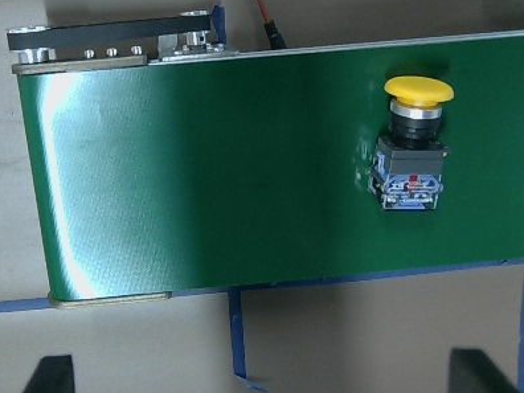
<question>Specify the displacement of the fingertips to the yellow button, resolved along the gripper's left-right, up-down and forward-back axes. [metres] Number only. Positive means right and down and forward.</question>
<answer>0.11, -0.07, 0.21</answer>
